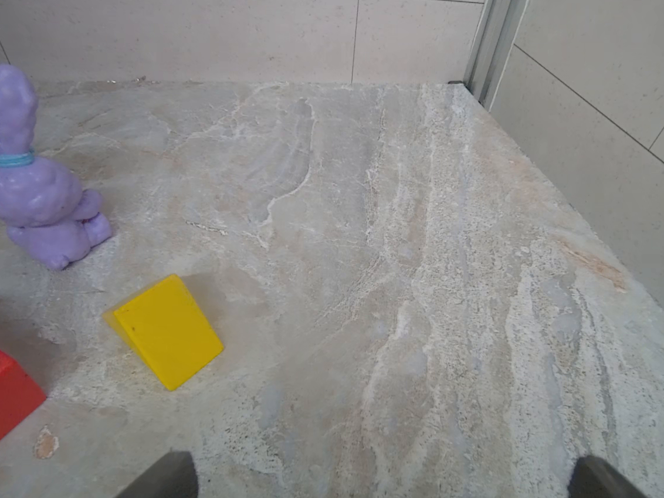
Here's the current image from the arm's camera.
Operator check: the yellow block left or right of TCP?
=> left
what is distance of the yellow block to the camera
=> ~17.4 cm
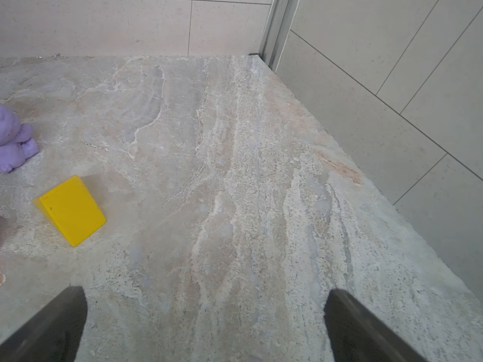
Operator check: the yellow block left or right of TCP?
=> left
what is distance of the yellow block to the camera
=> ~18.7 cm
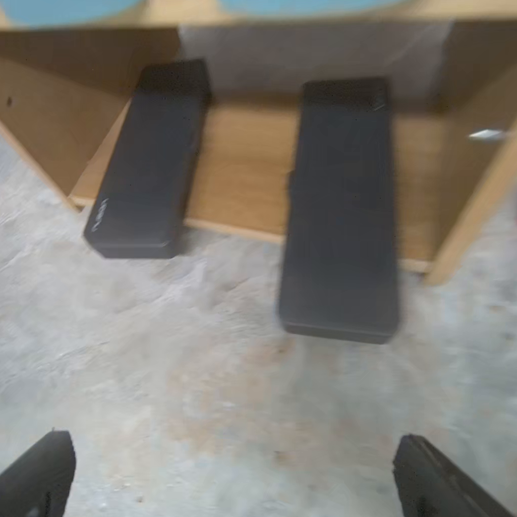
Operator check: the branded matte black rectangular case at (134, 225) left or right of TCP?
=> left
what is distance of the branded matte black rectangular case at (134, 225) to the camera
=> ~25.1 cm
